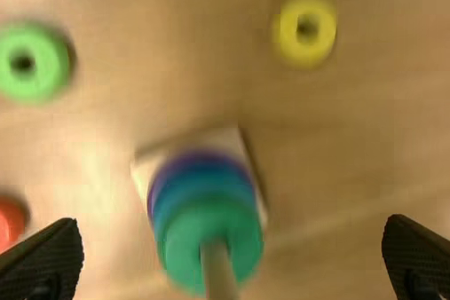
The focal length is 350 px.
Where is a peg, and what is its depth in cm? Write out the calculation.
Pixel: (222, 287)
Edges: (206, 289), (235, 282)
Apparent size = sqrt((235 - 206)**2 + (289 - 282)**2) = 30 px
Actual size ~ 1.3 cm
Depth = focal length * actual size / apparent size = 350 * 1.3 / 30 = 15.2 cm
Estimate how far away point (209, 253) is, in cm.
17.3
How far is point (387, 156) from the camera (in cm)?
30.1
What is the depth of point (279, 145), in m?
0.285
